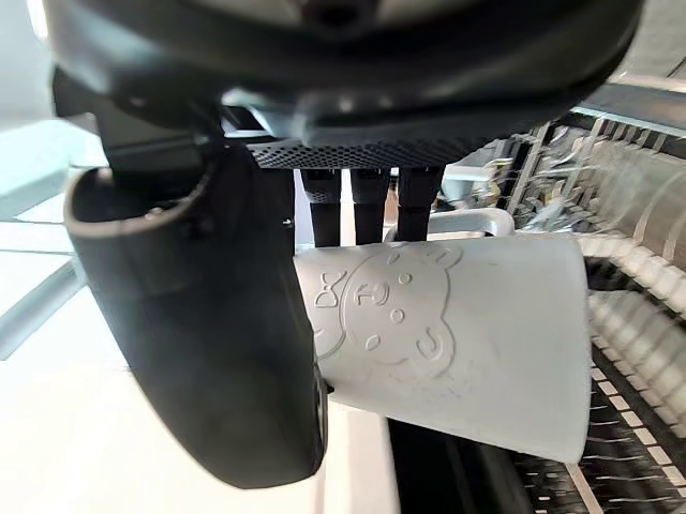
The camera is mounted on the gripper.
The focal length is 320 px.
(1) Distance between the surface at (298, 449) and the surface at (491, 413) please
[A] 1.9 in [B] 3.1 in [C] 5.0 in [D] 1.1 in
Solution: A
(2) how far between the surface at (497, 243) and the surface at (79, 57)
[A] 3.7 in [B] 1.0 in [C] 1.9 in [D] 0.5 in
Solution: A
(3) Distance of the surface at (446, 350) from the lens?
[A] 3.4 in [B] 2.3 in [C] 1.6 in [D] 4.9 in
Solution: A
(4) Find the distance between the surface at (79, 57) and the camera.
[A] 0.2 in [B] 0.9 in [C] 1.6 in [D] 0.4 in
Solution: C
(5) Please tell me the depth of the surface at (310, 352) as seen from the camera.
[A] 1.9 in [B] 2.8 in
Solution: B
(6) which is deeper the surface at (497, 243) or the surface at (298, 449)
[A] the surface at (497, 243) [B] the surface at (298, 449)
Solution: A
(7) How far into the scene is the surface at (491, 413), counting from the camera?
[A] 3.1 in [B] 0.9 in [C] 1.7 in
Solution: A
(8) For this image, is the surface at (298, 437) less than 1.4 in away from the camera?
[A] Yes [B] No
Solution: B
